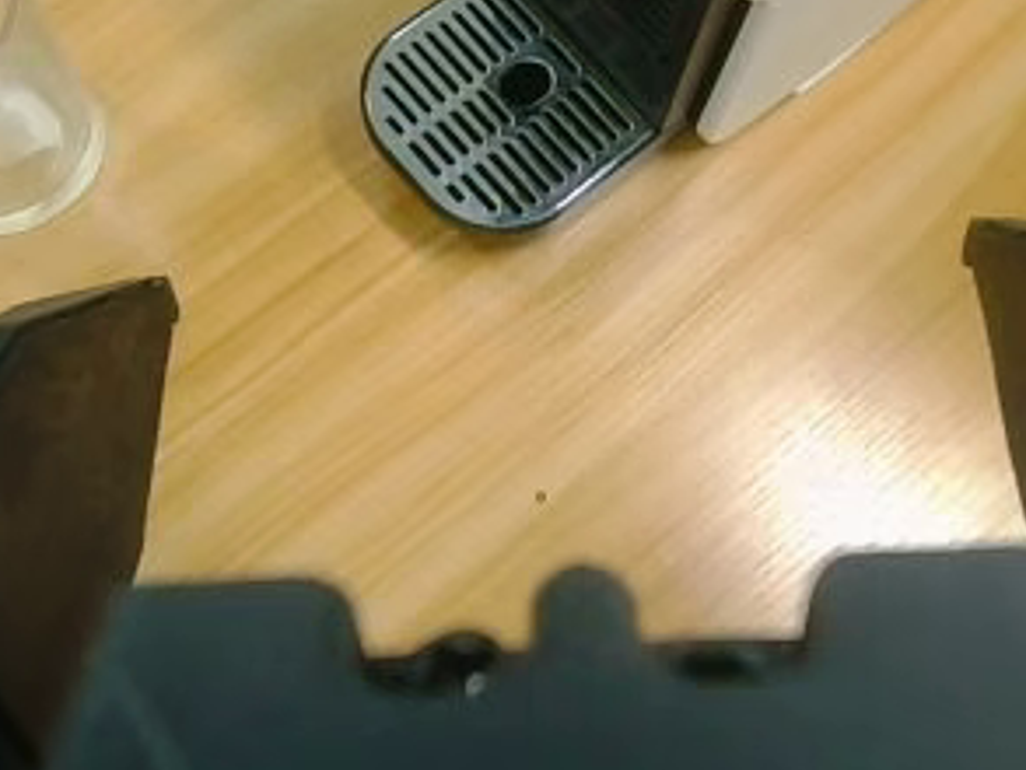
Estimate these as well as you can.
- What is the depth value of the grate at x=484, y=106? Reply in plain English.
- Roughly 13.5 inches from the viewpoint.
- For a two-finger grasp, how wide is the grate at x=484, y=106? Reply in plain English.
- About 3.2 inches.
